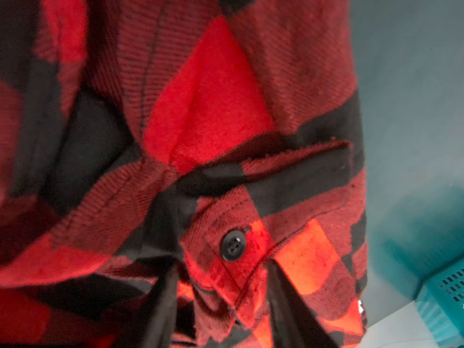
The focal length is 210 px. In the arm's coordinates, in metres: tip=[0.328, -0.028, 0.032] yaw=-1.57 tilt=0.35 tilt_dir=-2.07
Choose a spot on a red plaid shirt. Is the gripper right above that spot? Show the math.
Red plaid shirt: at (178, 88)
Going straight down, the gripper lands at: (220, 278)
Error right in the image ≈ -0.008 m
Error up in the image ≈ 0.077 m
Image right, in the arm's axes = (cos(yaw), sin(yaw)) = (cos(-1.57), sin(-1.57)) = (0.001, -1.000)
Image up, in the arm's axes = (-sin(yaw), cos(yaw)) = (1.000, 0.001)
Move = error right × image right + error up × image up = -0.008 × (0.001, -1.000) + 0.077 × (1.000, 0.001) = (0.077, 0.008) m
Target = tip + move = (0.328, -0.028) + (0.077, 0.008) = (0.405, -0.020) m
Length of the move = √(0.077² + 0.008²) = 0.077 m
Lined up (within 0.02 m)? 0.077 ≥ 0.02, so no
